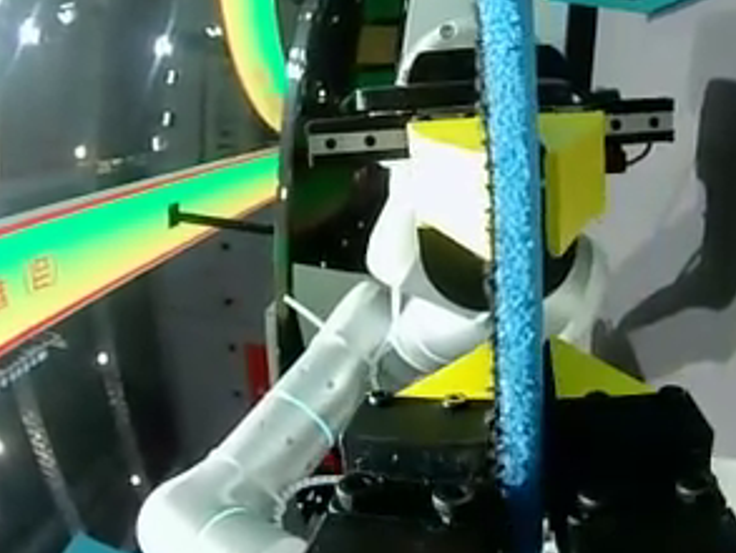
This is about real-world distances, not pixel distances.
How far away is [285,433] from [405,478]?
1.753ft

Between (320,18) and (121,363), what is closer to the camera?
(320,18)

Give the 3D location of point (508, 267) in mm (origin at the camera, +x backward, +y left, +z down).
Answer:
(-69, -19, -1)

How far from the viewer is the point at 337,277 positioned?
288.4 centimetres

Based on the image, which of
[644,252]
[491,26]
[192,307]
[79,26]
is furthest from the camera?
[192,307]

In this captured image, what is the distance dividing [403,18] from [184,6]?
4.886 m

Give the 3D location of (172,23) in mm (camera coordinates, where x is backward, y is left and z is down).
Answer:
(-5896, 2656, -2910)

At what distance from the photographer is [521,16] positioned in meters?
0.059

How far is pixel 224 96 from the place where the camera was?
661.5 centimetres

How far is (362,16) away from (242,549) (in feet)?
8.513

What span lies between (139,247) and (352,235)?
4.241 m

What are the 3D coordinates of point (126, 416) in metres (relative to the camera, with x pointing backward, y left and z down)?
(-6.187, 3.139, 1.883)

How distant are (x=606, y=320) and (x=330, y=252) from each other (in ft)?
7.505

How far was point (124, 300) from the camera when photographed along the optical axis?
6.089m

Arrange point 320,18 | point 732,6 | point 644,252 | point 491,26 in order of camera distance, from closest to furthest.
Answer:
point 491,26, point 732,6, point 644,252, point 320,18

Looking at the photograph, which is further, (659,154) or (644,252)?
(644,252)

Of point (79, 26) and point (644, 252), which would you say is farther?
point (79, 26)

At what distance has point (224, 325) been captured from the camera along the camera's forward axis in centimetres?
691.1

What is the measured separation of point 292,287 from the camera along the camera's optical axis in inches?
116.23

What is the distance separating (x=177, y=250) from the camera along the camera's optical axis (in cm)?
663.7

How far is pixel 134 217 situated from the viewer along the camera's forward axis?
6008 mm

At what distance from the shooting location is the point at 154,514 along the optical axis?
49.4 cm

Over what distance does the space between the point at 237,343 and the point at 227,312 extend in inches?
16.09
